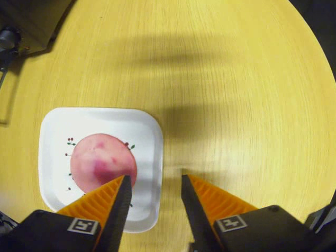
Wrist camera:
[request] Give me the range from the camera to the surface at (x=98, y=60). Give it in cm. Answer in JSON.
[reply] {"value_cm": 20.0}
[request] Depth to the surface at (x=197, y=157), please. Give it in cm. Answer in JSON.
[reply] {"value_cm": 17.7}
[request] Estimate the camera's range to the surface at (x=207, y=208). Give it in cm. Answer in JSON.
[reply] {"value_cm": 9.6}
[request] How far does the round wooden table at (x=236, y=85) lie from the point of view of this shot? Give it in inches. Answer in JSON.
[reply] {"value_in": 7.1}
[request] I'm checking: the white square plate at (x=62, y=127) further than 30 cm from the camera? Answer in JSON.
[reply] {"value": false}
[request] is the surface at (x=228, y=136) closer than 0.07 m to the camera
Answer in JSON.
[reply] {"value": false}
